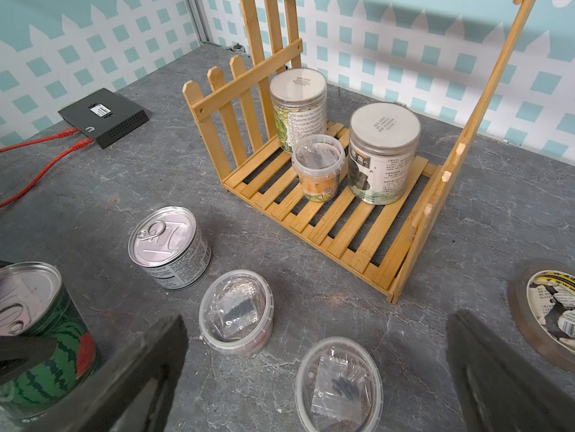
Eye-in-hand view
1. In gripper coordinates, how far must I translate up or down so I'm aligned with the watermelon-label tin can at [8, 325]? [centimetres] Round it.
For the arm to point straight at the watermelon-label tin can at [8, 325], its up/down shift in the end effector's frame is 10 centimetres down.
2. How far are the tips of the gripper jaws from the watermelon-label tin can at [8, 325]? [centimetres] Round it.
Around 26 centimetres to the watermelon-label tin can at [8, 325].
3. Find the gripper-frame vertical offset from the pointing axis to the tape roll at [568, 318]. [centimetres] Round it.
The up/down move of the end effector in its own frame that lines it up with the tape roll at [568, 318] is 16 centimetres down.
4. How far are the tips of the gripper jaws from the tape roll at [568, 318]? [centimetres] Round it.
Around 34 centimetres to the tape roll at [568, 318].
